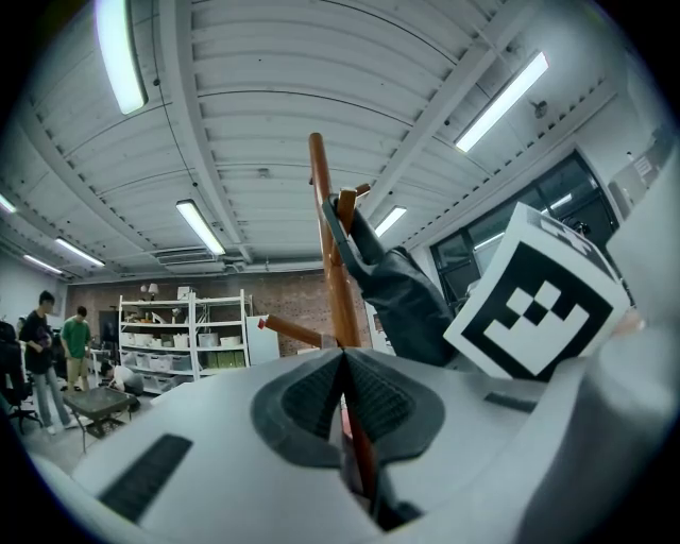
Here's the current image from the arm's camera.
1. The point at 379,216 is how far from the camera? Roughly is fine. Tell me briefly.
Roughly 2.6 m.
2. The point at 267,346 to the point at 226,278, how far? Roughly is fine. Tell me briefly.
Roughly 1.7 m in a straight line.
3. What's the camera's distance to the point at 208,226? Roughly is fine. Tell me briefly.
Somewhere near 1.5 m.
